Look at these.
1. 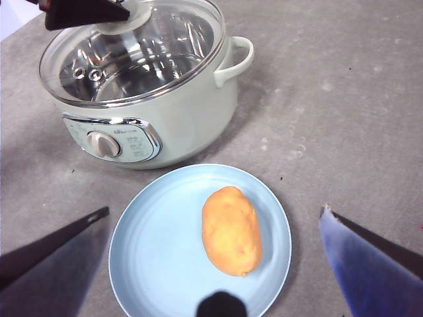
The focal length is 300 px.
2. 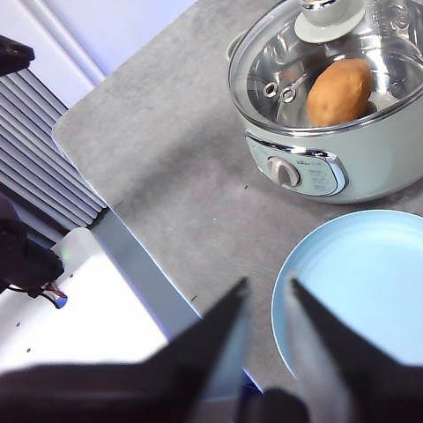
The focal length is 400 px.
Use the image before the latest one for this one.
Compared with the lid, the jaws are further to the right in the image.
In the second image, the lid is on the right.
